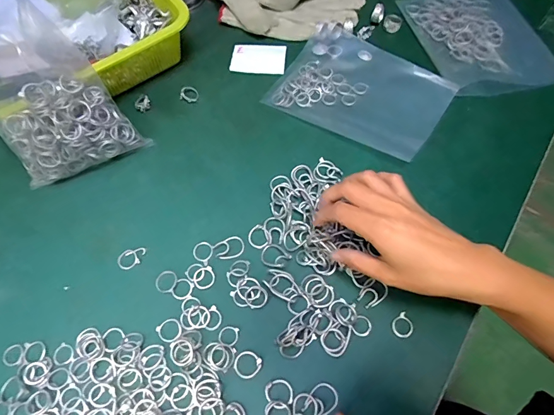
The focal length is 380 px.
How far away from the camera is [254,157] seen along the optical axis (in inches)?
17.44

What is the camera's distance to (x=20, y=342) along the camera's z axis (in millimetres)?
353

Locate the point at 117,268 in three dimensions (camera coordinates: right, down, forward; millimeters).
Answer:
(-163, 63, 383)

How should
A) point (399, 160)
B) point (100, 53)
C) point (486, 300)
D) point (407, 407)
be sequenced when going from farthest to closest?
point (100, 53) → point (399, 160) → point (407, 407) → point (486, 300)

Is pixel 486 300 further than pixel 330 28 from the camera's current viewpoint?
No

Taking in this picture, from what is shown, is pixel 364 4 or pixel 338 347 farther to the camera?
pixel 364 4

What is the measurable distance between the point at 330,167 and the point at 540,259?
1.078 meters

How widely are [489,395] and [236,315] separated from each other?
0.907 metres

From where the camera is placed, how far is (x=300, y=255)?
0.372 meters

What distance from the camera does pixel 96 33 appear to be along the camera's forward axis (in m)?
0.466

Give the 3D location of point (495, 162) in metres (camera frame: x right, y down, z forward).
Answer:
(0.247, -0.051, 0.424)

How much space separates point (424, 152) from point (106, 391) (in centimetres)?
40.6

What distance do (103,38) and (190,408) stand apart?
432 millimetres

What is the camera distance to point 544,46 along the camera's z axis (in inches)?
18.63

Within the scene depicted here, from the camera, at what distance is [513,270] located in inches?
11.29

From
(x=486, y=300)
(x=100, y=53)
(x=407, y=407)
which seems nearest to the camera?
(x=486, y=300)

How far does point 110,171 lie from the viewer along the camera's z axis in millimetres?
443

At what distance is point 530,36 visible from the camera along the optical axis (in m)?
0.487

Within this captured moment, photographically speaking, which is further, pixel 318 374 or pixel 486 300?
pixel 318 374

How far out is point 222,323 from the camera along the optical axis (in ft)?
1.148

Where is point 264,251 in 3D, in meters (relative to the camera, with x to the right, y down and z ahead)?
(-0.012, 0.045, 0.378)

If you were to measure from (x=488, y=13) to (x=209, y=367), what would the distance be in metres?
0.570

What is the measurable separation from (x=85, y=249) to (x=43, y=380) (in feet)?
0.416
